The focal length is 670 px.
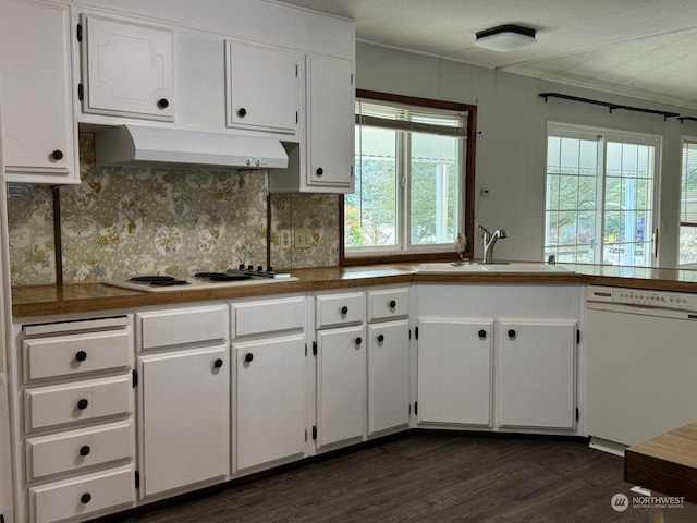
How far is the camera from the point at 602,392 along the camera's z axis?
3.39 m

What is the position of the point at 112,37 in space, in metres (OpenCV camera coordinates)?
(-0.95, -0.90, 2.70)

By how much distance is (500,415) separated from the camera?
11.6 ft

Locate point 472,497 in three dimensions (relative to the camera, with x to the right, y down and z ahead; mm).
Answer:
(527, 1005, 2867)

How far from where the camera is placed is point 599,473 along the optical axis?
10.2 ft

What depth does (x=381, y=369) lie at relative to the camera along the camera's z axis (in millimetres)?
3426

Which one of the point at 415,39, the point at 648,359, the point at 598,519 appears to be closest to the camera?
the point at 598,519

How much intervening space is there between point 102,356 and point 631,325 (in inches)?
94.8

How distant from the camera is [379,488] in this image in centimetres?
296

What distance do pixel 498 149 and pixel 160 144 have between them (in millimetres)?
2795

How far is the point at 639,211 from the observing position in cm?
621

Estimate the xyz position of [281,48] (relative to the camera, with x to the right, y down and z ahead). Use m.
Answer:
(-0.32, -1.03, 3.26)

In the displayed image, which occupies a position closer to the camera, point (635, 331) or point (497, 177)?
point (635, 331)

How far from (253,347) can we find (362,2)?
5.71 ft

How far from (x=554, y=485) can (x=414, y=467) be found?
639mm

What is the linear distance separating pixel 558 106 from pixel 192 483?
3.97m

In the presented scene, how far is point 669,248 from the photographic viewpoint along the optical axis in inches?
256

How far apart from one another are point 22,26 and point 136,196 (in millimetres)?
870

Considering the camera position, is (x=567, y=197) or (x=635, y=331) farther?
(x=567, y=197)

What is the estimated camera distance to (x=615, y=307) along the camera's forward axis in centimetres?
332

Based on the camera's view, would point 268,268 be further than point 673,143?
No

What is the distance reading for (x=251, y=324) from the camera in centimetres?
290

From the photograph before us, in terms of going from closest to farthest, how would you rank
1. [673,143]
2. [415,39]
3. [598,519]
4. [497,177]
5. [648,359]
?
[598,519] → [648,359] → [415,39] → [497,177] → [673,143]
